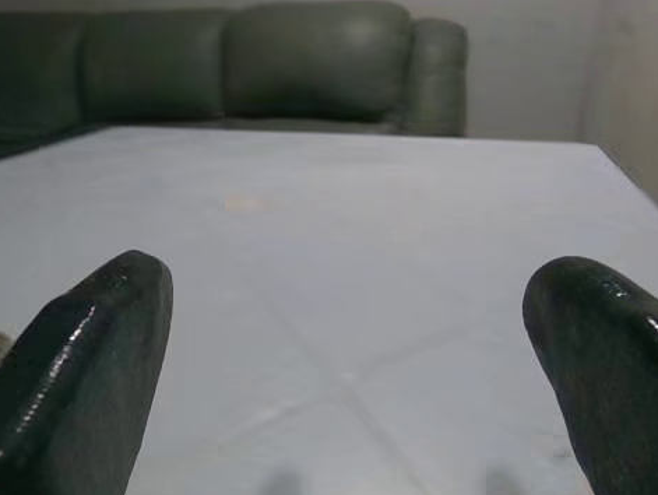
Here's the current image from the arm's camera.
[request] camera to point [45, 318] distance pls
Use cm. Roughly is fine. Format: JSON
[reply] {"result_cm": 7}
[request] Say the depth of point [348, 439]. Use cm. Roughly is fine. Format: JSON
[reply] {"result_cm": 22}
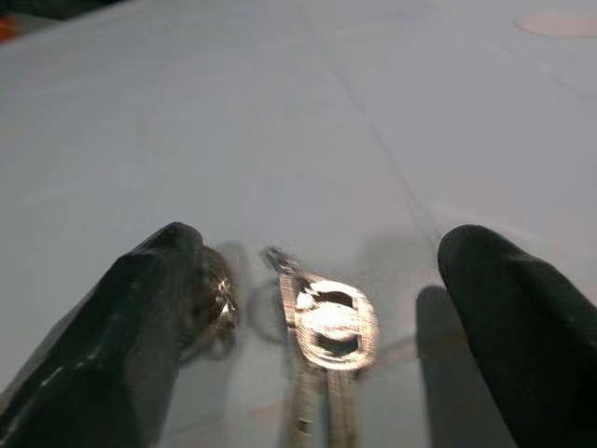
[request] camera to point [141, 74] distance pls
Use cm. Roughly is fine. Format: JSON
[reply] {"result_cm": 25}
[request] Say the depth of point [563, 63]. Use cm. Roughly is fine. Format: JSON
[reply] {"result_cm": 21}
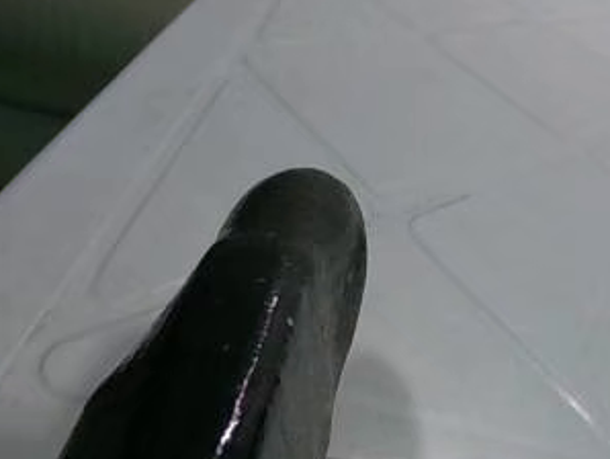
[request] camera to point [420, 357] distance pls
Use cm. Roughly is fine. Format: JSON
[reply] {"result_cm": 21}
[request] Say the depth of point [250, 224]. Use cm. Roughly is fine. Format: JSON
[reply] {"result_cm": 9}
